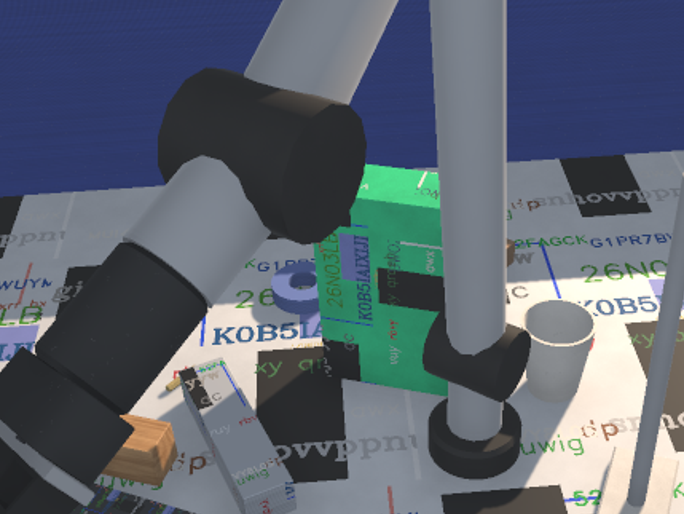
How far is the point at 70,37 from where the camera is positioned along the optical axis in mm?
1338

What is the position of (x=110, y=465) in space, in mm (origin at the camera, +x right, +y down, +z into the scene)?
(-208, 187, 946)

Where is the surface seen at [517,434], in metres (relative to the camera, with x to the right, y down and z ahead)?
(0.156, 0.158, 0.922)

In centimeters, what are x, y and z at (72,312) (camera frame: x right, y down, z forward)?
(-11.2, 2.3, 44.4)

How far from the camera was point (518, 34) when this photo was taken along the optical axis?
1.359m

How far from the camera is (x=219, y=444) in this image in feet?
3.044

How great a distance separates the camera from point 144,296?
1.446ft

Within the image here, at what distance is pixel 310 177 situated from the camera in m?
0.459

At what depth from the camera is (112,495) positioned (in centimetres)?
92.3

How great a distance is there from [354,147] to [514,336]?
0.412m

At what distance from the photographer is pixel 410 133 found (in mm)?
1436

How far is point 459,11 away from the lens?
26.07 inches

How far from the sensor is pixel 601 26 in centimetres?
135.7
